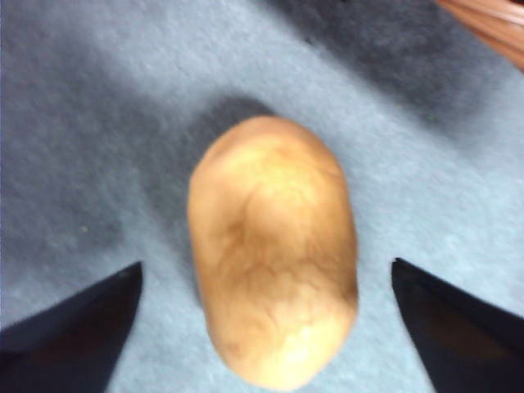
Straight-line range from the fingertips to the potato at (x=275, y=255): 2.9 cm.
